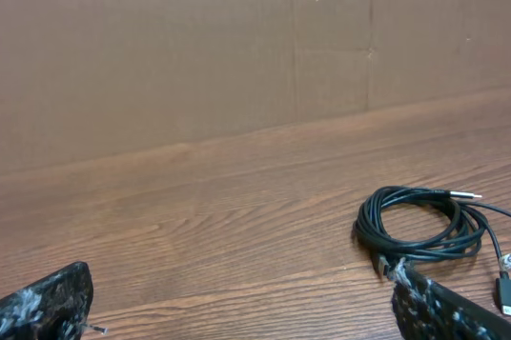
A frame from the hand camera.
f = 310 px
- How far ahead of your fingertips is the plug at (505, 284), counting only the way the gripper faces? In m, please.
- Still 0.115 m.
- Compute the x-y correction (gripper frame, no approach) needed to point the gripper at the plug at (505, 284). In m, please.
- The gripper should go 0.212 m to the right and 0.121 m down.
